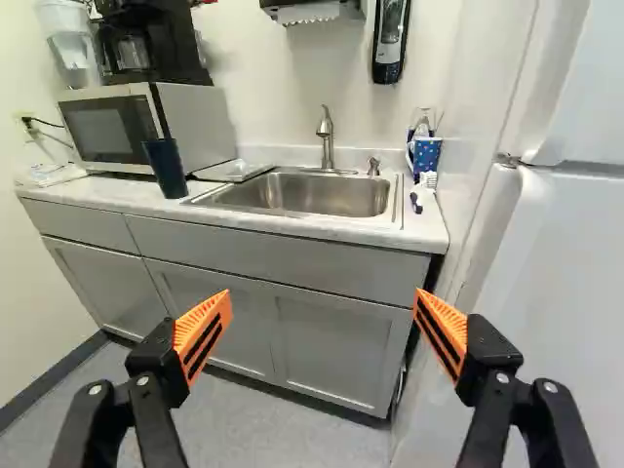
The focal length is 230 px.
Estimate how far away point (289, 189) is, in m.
0.98
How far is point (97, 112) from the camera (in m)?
0.77
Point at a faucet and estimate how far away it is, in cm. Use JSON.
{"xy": [326, 126], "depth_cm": 86.0}
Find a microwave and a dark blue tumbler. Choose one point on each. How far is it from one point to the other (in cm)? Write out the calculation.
Microwave: pixel (109, 119), depth ≈ 77.6 cm
Dark blue tumbler: pixel (163, 156), depth ≈ 62.7 cm
Gap across the image ≈ 35.3 cm
Depth gap = 77.6 − 62.7 = 14.9 cm
Straight-line distance = √(gap across the image² + depth gap²) = √(35.3² + 14.9²) = 38.3 cm
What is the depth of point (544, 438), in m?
0.09
